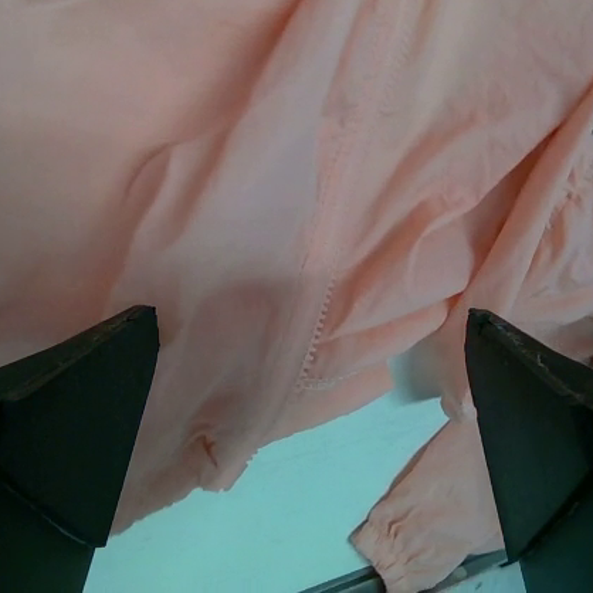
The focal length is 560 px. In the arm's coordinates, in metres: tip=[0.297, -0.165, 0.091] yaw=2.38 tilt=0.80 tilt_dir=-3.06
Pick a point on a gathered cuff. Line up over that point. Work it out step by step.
Gathered cuff: at (417, 542)
Where the gripper would land: (199, 248)
Gap right in the image ≈ 0.131 m
Gap up in the image ≈ -0.222 m
Image right, in the arm's axes = (cos(yaw), sin(yaw)) = (cos(2.38), sin(2.38)) = (-0.724, 0.690)
Image up, in the arm's axes = (-sin(yaw), cos(yaw)) = (-0.690, -0.724)
Move = gap right × image right + gap up × image up = 0.131 × (-0.724, 0.690) + (-0.222) × (-0.690, -0.724) = (0.058, 0.251) m
New position = tip + move = (0.297, -0.165) + (0.058, 0.251) = (0.355, 0.086) m
Length of the move = √(0.058² + 0.251²) = 0.258 m
Lined up already (within 0.02 m)? 0.258 ≥ 0.02, so no
